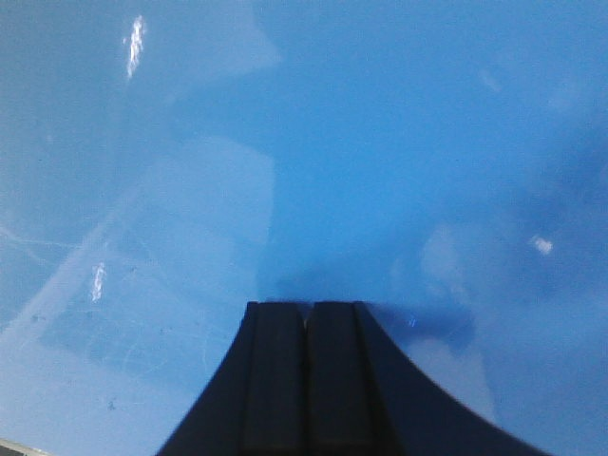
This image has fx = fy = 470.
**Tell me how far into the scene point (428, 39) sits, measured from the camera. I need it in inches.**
3.6 inches.

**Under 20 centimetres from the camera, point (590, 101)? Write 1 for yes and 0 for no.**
1

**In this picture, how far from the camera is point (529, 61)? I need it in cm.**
9.2 centimetres.

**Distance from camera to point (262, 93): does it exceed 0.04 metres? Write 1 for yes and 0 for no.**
1

